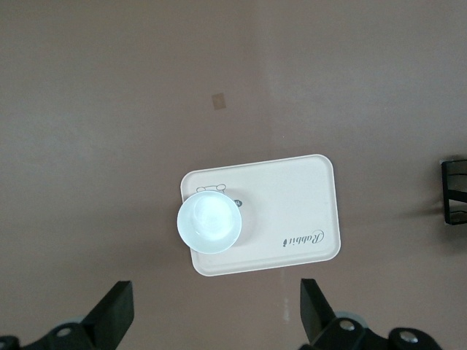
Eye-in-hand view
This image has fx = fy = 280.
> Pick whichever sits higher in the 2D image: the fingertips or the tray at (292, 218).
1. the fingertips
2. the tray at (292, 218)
2
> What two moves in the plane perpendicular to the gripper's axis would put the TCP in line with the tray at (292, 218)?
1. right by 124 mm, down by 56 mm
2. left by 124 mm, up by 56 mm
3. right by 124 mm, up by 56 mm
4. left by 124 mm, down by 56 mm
1
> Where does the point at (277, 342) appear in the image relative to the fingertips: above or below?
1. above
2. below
2
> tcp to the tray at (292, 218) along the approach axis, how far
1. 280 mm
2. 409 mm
2
